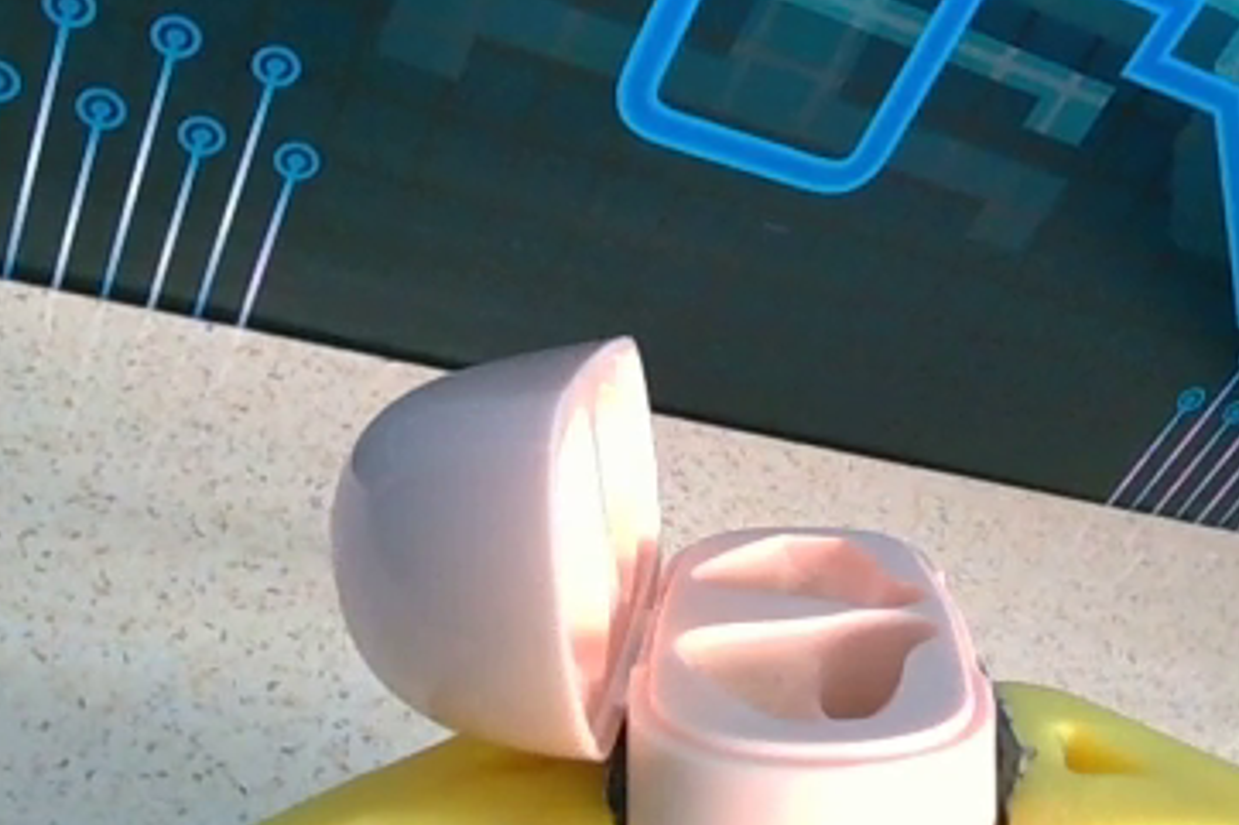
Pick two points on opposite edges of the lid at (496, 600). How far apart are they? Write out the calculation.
Real size: about 2.1 cm
Endpoints: (496, 364), (496, 741)
Apparent size = 741 - 364 = 377 px
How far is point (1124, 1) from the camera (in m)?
0.595
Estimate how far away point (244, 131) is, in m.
0.530
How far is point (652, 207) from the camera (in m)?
0.600
